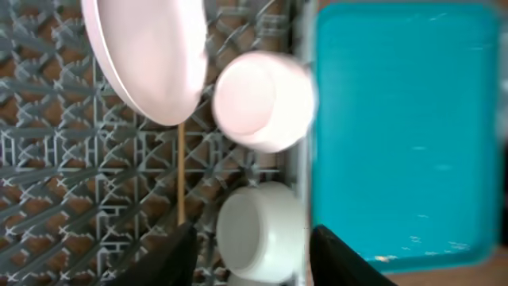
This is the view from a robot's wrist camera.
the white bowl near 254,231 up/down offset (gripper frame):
Down 12.8 cm
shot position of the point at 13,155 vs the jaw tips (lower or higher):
Higher
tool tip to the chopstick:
27.3 cm
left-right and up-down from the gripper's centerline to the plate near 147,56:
Left 10.4 cm, up 3.9 cm
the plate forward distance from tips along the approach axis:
18.8 cm
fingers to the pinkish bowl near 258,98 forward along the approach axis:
18.5 cm
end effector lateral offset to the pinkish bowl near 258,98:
Right 0.4 cm
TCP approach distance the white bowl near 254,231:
13.0 cm
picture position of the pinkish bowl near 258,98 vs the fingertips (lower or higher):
Higher
